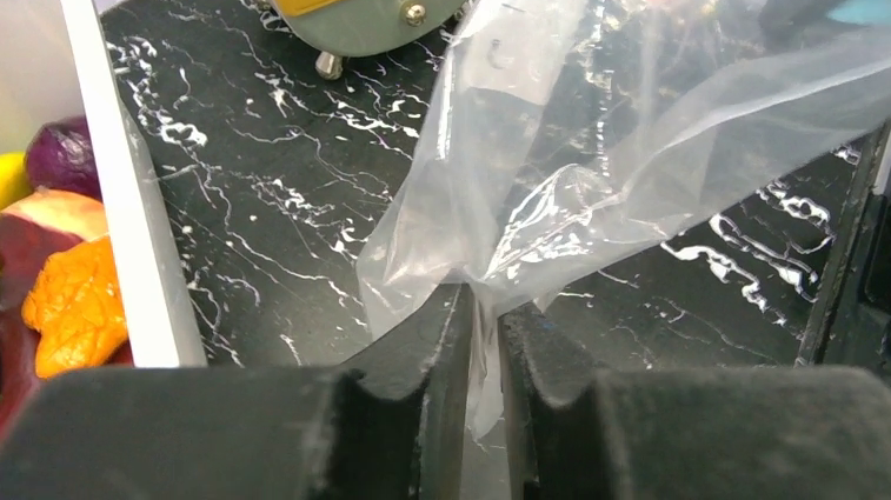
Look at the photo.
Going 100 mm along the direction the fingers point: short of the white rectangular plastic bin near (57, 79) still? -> yes
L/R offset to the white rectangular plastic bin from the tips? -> left by 304 mm
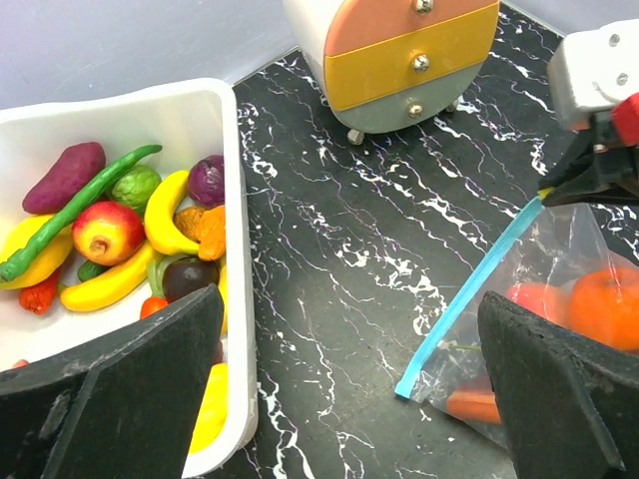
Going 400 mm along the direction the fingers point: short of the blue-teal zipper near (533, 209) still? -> no
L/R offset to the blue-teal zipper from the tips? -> right by 155 mm
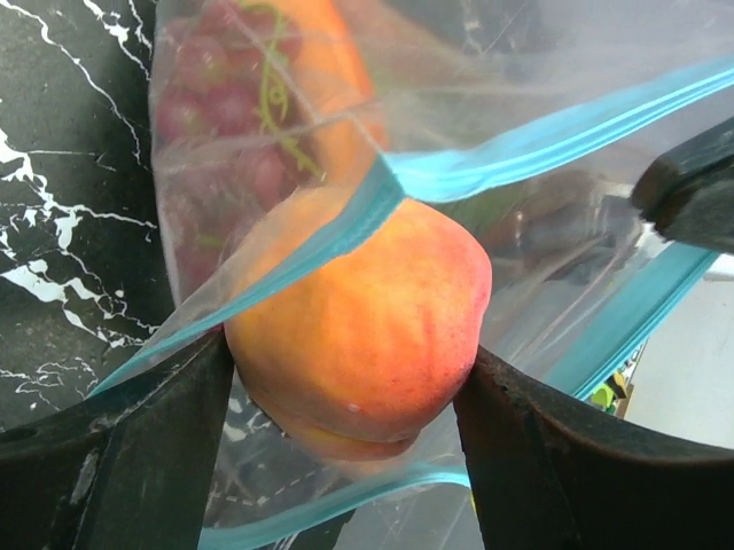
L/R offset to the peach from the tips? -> right by 4 mm
